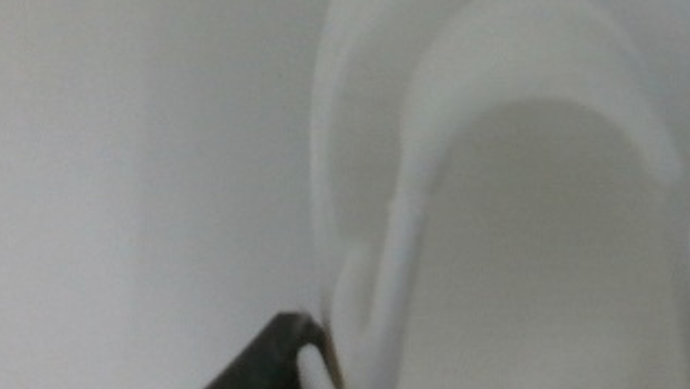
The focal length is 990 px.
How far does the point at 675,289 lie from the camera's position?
0.168 metres

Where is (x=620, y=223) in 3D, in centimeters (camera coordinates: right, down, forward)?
(3.5, 0.4, 12.4)

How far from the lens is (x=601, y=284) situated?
12.4 cm

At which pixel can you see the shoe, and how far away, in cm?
[528,240], 12.5 cm

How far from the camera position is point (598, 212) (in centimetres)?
12.4

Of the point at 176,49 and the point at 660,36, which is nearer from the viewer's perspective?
the point at 660,36

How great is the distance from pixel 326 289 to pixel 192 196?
4.2 centimetres

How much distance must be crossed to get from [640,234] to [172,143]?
0.094 meters

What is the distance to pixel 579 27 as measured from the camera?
13.9cm

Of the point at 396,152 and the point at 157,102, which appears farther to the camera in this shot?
the point at 157,102

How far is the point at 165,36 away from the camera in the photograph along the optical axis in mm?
183

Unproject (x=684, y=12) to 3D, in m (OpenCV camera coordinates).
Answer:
(0.058, -0.031, 0.163)

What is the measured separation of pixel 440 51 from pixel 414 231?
29 mm

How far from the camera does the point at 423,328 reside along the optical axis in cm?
12.8

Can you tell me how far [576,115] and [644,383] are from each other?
0.116 feet

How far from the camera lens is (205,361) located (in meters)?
0.194

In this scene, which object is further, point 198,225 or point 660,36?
point 198,225

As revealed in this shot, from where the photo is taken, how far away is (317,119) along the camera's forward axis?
0.182 metres
